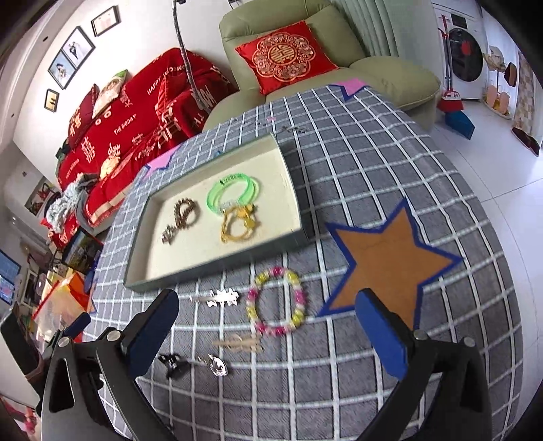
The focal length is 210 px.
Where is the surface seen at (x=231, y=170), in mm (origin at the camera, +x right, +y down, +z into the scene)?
(-62, -111, 361)

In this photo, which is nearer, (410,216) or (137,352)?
(137,352)

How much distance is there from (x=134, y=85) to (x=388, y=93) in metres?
1.729

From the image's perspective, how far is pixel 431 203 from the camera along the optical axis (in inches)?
7.31

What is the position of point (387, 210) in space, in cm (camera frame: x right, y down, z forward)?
(13.8, -2.4, 20.7)

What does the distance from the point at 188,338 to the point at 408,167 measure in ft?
1.179

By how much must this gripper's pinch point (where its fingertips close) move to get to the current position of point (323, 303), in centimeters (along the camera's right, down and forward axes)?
(5.4, 3.1, 5.7)

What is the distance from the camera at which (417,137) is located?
0.237 meters

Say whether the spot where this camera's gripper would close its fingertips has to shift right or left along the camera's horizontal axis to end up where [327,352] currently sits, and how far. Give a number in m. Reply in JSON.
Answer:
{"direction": "right", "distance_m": 0.054}

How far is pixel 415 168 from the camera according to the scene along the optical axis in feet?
0.713

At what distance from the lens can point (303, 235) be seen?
20.9cm

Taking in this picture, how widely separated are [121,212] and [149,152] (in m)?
0.684

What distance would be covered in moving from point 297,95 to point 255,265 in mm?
458

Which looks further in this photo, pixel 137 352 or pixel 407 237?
pixel 407 237

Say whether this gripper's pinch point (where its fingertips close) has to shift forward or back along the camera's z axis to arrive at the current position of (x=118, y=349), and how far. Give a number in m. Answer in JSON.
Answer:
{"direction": "back", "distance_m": 0.073}

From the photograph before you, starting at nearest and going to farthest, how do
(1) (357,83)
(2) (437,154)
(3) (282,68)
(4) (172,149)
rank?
(2) (437,154) < (1) (357,83) < (4) (172,149) < (3) (282,68)

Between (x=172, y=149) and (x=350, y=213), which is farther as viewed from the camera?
(x=172, y=149)

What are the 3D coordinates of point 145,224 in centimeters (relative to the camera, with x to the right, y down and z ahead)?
(-23.8, -1.5, 36.5)

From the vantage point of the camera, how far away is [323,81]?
68.7cm

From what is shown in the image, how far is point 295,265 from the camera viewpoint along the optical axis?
218 mm

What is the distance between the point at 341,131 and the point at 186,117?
2.656 feet

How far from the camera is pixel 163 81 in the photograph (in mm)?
823

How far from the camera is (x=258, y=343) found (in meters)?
0.188

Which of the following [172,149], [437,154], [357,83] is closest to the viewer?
[437,154]

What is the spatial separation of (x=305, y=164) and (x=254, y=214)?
0.110 m

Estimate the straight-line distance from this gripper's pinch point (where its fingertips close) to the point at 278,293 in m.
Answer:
0.085

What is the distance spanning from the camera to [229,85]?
128.6 cm
